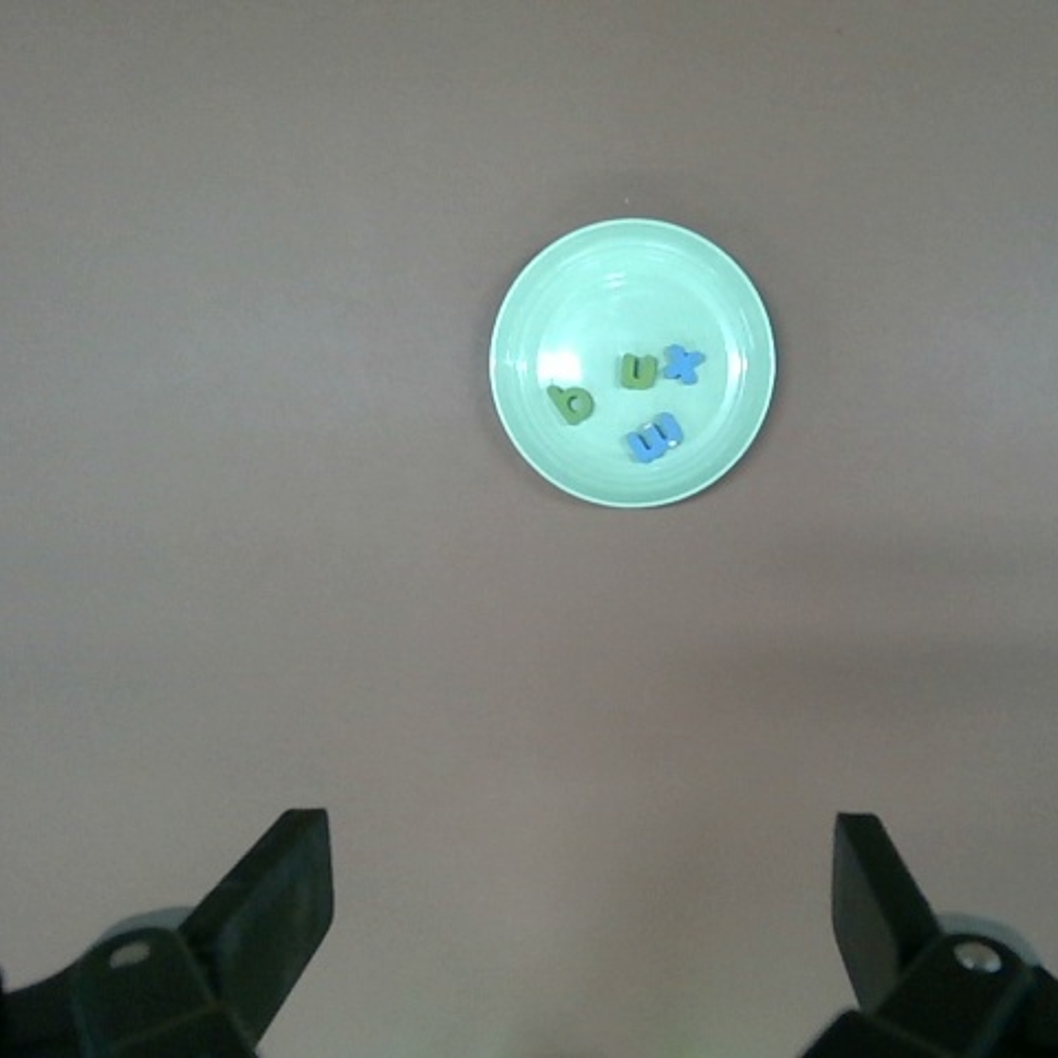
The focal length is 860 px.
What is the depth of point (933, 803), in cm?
66.1
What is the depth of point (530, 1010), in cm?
68.5
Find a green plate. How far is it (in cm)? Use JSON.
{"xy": [624, 287], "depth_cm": 61.1}
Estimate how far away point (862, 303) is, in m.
0.616
